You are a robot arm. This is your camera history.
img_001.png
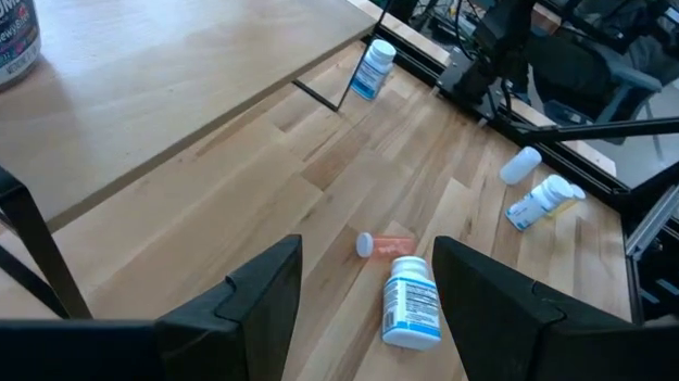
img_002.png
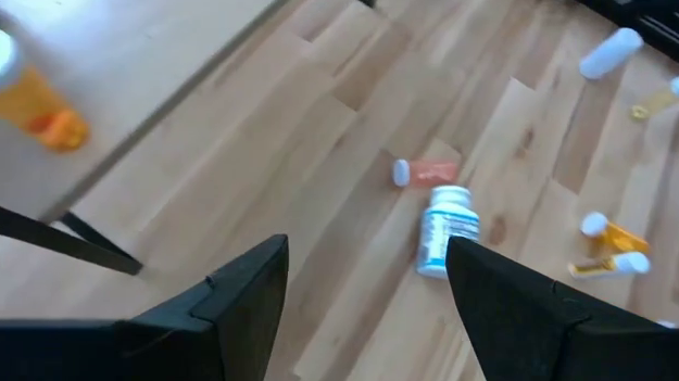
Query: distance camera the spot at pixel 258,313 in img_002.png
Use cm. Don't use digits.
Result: eight centimetres
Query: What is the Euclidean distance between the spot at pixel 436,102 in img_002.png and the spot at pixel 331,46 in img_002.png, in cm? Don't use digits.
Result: fourteen centimetres
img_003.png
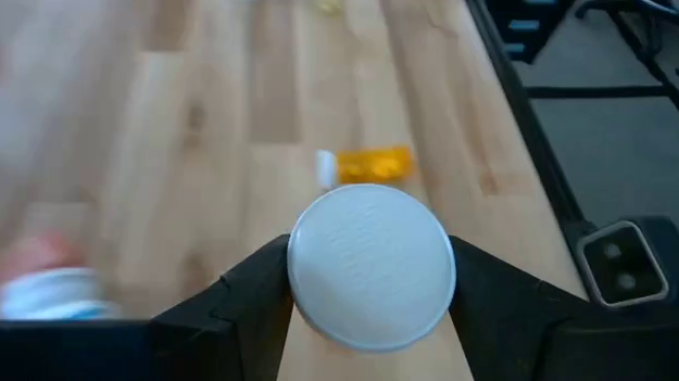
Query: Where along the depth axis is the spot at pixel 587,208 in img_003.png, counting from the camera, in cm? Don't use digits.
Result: twenty-six centimetres
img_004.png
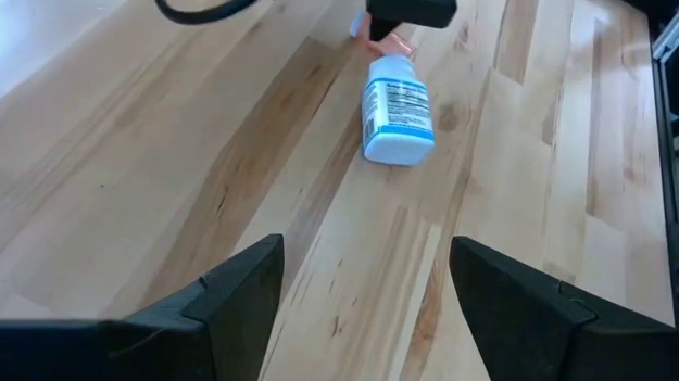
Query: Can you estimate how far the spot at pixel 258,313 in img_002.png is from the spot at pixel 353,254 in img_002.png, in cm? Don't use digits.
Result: twenty-six centimetres
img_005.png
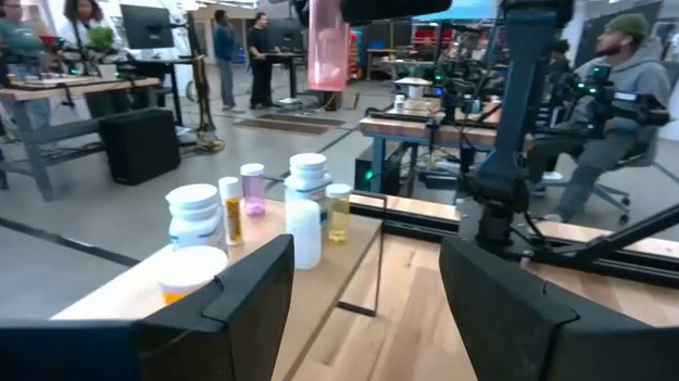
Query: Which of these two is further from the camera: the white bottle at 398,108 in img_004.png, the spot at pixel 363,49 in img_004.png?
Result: the spot at pixel 363,49 in img_004.png
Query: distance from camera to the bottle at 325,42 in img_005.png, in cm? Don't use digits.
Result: nineteen centimetres
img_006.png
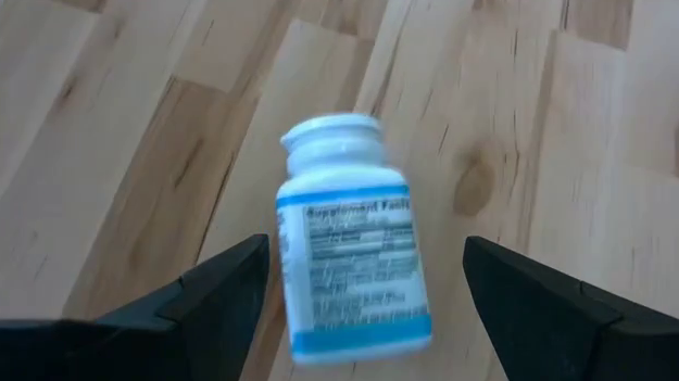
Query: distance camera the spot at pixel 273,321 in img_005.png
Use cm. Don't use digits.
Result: eight centimetres
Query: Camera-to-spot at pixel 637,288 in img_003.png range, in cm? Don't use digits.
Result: nineteen centimetres
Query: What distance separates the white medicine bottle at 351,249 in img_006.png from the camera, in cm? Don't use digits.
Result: twelve centimetres
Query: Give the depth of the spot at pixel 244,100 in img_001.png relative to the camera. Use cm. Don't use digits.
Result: twenty-six centimetres
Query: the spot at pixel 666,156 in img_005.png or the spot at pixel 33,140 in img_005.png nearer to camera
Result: the spot at pixel 33,140 in img_005.png
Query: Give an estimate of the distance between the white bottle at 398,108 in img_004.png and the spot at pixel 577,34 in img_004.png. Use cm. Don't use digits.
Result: thirty-six centimetres
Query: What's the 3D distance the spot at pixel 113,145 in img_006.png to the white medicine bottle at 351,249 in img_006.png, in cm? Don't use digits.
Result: twelve centimetres
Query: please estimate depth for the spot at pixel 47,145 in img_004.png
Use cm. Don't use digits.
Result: twenty-two centimetres
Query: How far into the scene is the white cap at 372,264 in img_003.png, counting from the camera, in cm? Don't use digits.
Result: nine centimetres
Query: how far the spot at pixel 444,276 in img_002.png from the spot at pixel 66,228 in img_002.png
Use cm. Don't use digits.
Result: thirty-four centimetres
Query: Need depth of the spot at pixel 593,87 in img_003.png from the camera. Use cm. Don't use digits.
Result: one hundred fifty-four centimetres
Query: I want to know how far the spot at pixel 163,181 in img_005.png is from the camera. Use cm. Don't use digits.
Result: three hundred thirty-one centimetres
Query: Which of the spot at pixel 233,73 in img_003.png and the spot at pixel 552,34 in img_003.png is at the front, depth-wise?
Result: the spot at pixel 233,73 in img_003.png
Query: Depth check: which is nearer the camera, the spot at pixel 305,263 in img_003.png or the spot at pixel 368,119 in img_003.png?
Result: the spot at pixel 305,263 in img_003.png
